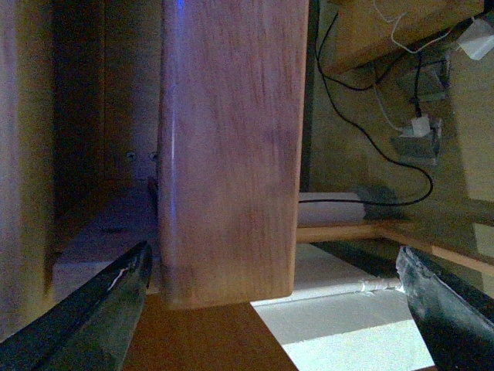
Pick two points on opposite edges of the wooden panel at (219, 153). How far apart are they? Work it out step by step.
Real size ≈ 4.2 cm
Endpoints: (160, 151), (300, 156)
Size in pixels = √((300 - 160)² + (156 - 151)²) = 140 px
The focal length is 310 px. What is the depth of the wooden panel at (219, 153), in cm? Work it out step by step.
Distance = focal length · real size / size in pixels = 310 · 4.2 / 140 = 9.3 cm
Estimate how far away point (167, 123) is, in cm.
8.7
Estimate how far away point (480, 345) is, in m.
0.069
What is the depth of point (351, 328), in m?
0.534
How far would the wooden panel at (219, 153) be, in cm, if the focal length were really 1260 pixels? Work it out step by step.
Distance = focal length · real size / size in pixels = 1260 · 4.2 / 140 = 37.8 cm
